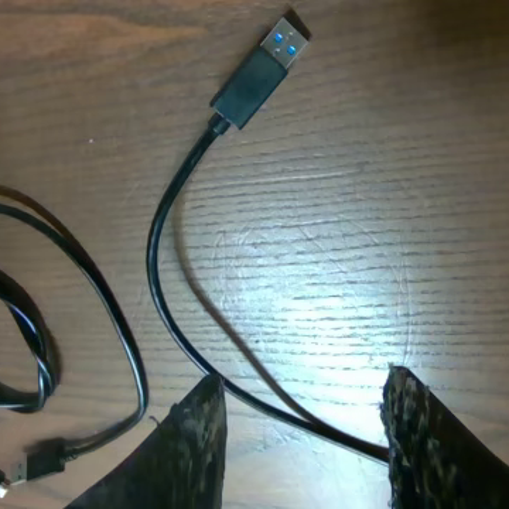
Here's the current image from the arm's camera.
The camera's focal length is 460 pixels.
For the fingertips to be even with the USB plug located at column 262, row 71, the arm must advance 10.5 cm.
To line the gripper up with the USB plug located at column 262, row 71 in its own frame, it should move 1.2 cm left and 6.2 cm up.
